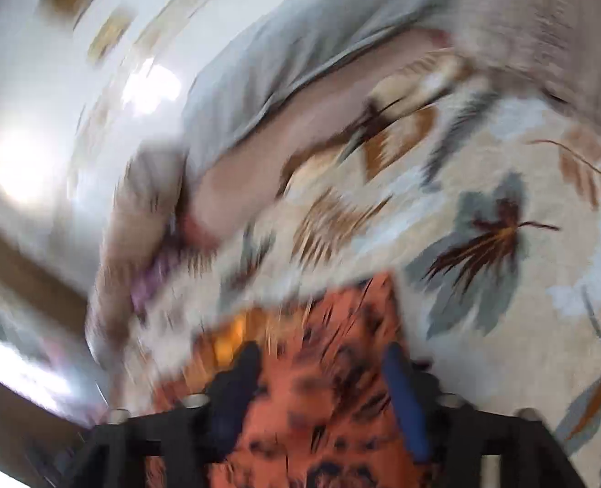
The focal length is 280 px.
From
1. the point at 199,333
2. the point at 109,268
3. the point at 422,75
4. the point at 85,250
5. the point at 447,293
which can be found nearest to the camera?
the point at 447,293

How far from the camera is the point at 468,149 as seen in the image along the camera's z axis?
0.283 meters

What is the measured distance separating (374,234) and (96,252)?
1254 mm

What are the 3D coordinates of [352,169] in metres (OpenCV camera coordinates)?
(0.082, -0.120, 0.434)

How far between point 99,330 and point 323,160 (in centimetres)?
79.7

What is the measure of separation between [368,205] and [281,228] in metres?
0.172

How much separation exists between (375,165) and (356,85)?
0.547 feet

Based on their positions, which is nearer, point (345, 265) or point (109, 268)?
point (345, 265)

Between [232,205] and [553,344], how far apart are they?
593mm

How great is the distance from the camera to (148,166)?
534 mm

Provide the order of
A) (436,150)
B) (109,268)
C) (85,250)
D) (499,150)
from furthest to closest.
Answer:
(85,250)
(109,268)
(436,150)
(499,150)

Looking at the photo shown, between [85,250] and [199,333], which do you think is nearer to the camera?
[199,333]

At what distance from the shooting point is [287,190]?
537mm

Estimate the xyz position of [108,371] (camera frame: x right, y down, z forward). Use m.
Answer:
(-0.911, 0.558, 0.985)

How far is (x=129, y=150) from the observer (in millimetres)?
789

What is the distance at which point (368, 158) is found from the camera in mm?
420

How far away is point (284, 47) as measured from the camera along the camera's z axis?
14.73 inches

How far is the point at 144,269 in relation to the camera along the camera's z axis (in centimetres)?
64.9

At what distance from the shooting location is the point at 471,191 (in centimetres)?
25.3

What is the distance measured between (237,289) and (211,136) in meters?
0.276

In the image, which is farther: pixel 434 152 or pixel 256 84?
pixel 256 84

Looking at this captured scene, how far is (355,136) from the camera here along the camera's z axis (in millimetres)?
443

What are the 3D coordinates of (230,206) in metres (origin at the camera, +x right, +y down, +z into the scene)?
(-0.153, -0.083, 0.600)
